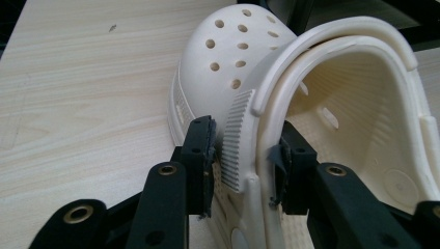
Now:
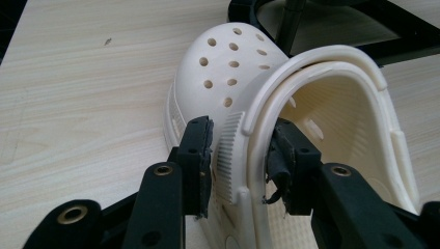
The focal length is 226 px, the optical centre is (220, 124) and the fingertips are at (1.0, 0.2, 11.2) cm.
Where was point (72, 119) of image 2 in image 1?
[74, 106]
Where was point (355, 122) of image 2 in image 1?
[377, 108]
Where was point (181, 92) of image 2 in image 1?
[185, 76]
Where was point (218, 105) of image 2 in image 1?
[225, 87]
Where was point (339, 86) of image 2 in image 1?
[360, 67]
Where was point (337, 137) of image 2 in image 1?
[355, 125]
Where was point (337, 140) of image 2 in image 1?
[355, 129]
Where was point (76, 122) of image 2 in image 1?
[78, 109]
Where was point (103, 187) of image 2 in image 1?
[104, 175]
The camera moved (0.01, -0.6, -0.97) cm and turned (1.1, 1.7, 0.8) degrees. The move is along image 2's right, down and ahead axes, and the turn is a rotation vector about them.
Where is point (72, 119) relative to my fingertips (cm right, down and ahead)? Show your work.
Same point in image 1: (74, 106)
Lens distortion: small
Without the rotation = (74, 106) rotated by (-1.1, -1.7, -0.8) degrees = (64, 112)
Shift in x = 64 - 72 = -8 px, too small to triangulate
Depth by eye ≈ 20.2 cm
Right of the camera ≈ -13.4 cm
Down from the camera ≈ -0.4 cm
From the fingertips = (right, down, depth) - fingertips = (-13.4, -0.4, 20.2) - (1.0, 0.2, 11.2) = (-14.4, -0.6, 9.0) cm
Between the fingers? no
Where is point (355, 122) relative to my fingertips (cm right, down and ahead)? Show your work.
Same point in image 1: (377, 108)
Lens distortion: small
Without the rotation = (377, 108) rotated by (-1.1, -1.7, -0.8) degrees = (367, 111)
Shift in x = 367 - 355 = 12 px
Pixels from centre = 367 - 220 = 147 px
Depth = (focal length · move right - pixels from centre · move ahead) / shift = (226 · 0.01 - 147 · (-0.97)) / 12 = (2.26 - (-142.59)) / 12 = 144.85 / 12 = 12.1 cm
Right of the camera = (x - centre x) · depth / focal length = (355 - 220) · 12.1 / 226 = 7.2 cm
Down from the camera = (y - centre y) · depth / focal length = (122 - 124) · 12.1 / 226 = -0.1 cm
From the fingertips = (right, down, depth) - fingertips = (7.2, -0.1, 12.1) - (1.0, 0.2, 11.2) = (6.2, -0.3, 0.9) cm
Between the fingers? no
